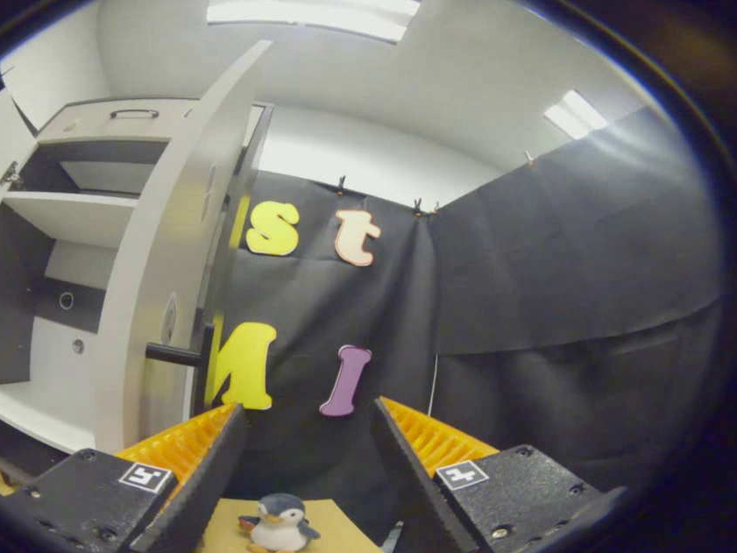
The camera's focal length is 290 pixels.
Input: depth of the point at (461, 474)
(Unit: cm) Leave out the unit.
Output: 6.7
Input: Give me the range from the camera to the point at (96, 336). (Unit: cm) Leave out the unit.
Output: 39.7
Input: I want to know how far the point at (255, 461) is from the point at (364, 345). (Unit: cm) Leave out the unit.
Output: 58.7
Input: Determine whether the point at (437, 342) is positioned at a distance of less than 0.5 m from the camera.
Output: No.
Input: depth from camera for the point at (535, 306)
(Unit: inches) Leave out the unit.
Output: 27.5
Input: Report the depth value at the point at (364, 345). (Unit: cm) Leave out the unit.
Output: 91.8
